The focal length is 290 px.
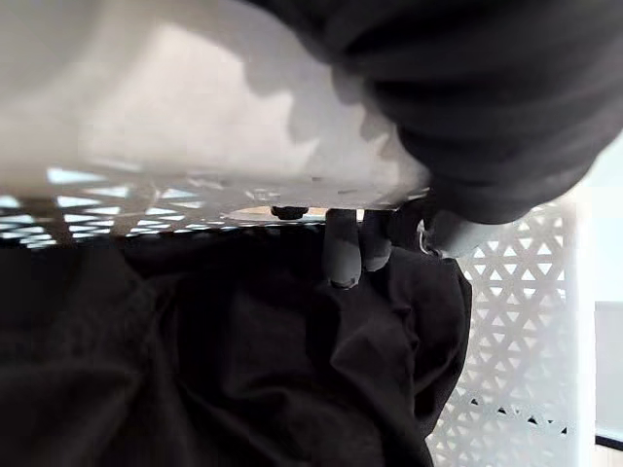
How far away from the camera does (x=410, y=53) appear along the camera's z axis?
0.043m

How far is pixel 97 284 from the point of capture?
0.367ft

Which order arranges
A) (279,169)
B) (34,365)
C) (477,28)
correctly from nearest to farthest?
(477,28) < (279,169) < (34,365)

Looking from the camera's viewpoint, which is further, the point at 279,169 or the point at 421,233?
the point at 421,233

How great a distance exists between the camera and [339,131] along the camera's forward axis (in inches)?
2.36

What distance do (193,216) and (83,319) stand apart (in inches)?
2.05

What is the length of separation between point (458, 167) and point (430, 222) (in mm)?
28

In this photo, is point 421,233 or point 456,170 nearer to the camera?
point 456,170

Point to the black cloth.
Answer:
[196,360]

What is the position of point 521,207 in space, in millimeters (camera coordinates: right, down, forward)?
(41, -7, 60)

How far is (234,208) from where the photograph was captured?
3.96 inches

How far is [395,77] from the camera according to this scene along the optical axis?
0.048 metres

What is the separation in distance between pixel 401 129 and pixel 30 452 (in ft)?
0.381

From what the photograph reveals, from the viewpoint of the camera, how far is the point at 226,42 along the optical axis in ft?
0.144

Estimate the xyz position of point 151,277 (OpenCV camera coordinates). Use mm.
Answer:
(-72, 15, 127)

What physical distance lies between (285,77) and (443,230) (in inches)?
2.02

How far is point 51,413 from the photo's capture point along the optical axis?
0.080m

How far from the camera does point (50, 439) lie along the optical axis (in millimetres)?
75
